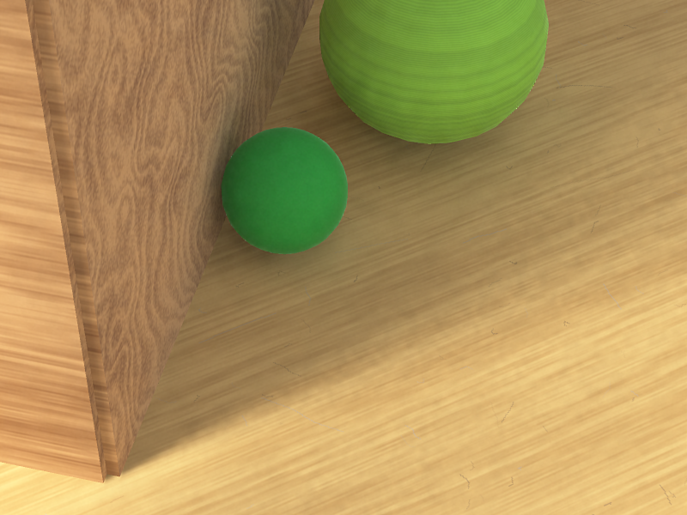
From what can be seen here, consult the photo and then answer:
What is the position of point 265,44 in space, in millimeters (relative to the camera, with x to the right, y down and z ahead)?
(-28, -76, 610)

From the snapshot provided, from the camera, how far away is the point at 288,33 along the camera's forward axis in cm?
64.5

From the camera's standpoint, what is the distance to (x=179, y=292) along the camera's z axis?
0.55 meters

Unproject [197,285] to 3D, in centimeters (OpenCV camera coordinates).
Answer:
(-4.9, 0.9, 57.3)

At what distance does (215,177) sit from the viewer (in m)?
0.57

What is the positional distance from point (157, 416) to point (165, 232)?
0.196 feet

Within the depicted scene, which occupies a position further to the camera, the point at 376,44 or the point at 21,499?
the point at 376,44

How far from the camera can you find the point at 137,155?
18.83 inches

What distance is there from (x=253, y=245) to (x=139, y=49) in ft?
0.41

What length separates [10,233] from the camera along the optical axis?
1.456ft

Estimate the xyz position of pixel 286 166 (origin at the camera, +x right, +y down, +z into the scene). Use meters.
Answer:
(-0.019, -0.030, 0.555)

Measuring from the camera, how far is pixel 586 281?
0.58 m

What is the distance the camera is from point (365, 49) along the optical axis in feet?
1.90

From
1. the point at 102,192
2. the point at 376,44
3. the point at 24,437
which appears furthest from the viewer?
the point at 376,44

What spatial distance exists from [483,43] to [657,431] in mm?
142

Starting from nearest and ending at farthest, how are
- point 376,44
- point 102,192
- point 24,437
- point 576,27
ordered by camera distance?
point 102,192
point 24,437
point 376,44
point 576,27

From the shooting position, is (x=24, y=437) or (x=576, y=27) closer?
(x=24, y=437)

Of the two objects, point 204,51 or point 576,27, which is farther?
point 576,27

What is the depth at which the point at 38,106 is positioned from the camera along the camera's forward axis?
408 mm

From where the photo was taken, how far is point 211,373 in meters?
0.55

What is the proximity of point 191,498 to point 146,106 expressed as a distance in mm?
121

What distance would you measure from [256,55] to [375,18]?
0.160 ft

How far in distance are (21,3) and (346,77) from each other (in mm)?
218
